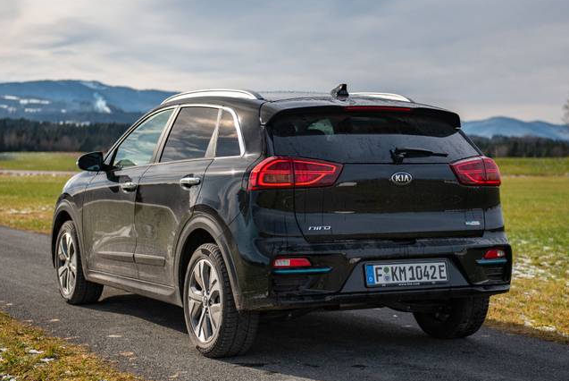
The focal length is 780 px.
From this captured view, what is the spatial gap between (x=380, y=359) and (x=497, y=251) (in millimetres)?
1159

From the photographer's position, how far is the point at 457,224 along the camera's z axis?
5.52 meters

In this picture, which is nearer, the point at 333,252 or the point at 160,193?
the point at 333,252

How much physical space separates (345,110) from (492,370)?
6.73 ft

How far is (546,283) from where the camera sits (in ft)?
34.0

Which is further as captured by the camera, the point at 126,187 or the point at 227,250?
the point at 126,187

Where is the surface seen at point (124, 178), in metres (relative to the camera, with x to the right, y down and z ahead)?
(-1.44, -0.11, 6.98)

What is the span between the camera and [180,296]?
6038 millimetres

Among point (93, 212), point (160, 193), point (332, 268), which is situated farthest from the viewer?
point (93, 212)

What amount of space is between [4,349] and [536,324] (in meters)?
4.73

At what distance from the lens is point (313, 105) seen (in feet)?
17.8

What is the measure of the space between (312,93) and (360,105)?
71 centimetres

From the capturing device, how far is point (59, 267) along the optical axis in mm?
8272

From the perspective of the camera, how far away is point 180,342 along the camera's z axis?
6.17 m

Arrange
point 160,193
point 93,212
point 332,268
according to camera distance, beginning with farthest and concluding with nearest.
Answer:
1. point 93,212
2. point 160,193
3. point 332,268

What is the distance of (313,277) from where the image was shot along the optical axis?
5.08 metres

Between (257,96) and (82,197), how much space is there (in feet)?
9.20

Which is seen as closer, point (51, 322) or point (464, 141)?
point (464, 141)

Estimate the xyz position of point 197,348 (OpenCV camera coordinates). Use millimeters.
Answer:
(-641, 1167, 5745)

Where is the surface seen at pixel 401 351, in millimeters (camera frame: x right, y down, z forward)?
(898, 1231, 5996)

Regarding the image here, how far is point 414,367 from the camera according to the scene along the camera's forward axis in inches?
214

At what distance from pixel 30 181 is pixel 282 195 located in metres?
56.1

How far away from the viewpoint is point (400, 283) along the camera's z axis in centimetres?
528
